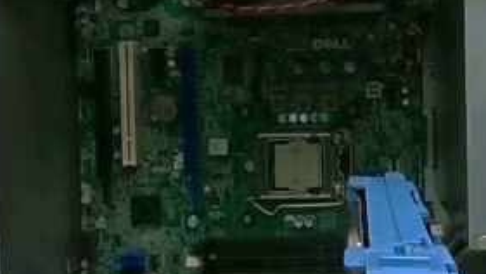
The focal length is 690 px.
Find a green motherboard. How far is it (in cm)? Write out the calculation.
Position in the image: (227, 123)
Opposite edges: (81, 162), (423, 155)
Size in the image = sqrt((423 - 81)**2 + (162 - 155)**2) = 342 px
True size ~ 24.4 cm
Depth = focal length * true size / size in the image = 690 * 24.4 / 342 = 49.2 cm
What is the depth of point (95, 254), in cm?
48.7
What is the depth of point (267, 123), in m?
0.483
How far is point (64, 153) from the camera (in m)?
0.469
